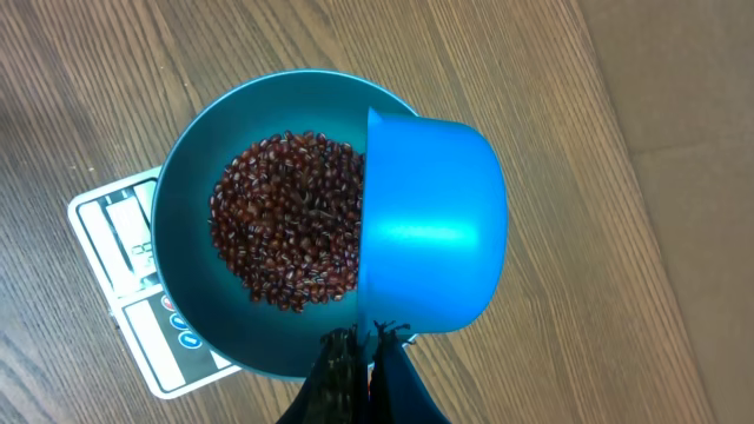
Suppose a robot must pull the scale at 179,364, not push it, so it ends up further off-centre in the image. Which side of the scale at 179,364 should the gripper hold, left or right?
Left.

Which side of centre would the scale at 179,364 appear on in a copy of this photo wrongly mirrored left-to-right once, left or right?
Right.

